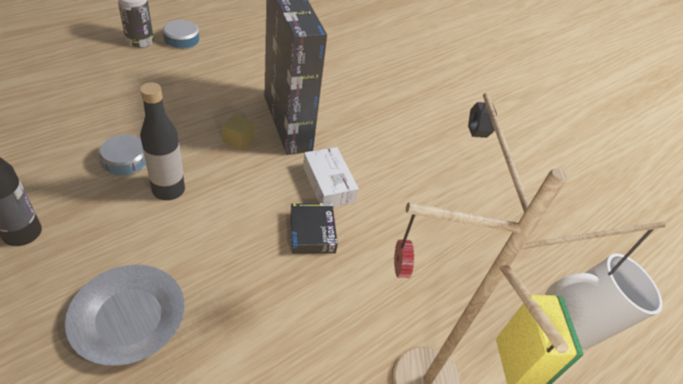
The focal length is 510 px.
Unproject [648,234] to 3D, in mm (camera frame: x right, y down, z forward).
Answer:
(303, 42, 507)

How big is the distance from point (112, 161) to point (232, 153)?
0.224 m

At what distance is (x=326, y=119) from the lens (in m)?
1.155

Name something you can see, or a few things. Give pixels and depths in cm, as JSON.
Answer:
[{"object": "nut", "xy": [480, 121], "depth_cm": 62.2}, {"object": "mug", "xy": [606, 301], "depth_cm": 56.5}, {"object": "box", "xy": [330, 177], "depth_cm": 97.9}, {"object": "sponge", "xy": [533, 344], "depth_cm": 46.1}]

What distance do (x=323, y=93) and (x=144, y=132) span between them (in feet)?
1.614

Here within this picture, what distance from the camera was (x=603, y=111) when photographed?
1.316 meters

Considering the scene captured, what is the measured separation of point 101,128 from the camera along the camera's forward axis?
3.429ft

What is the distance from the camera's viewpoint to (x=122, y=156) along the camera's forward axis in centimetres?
95.4

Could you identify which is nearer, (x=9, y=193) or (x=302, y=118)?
(x=9, y=193)

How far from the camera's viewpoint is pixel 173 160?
0.881 m

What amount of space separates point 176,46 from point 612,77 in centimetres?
117.5

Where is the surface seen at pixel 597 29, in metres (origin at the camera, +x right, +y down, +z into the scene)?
(0.806, -0.513, 1.616)

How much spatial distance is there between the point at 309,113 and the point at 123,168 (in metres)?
0.362

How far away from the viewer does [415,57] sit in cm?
137.2

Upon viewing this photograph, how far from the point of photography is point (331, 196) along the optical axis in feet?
3.141

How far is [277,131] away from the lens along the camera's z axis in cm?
110.7

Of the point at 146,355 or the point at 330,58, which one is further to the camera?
the point at 330,58

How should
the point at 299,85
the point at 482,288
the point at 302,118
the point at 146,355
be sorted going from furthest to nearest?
1. the point at 302,118
2. the point at 299,85
3. the point at 146,355
4. the point at 482,288
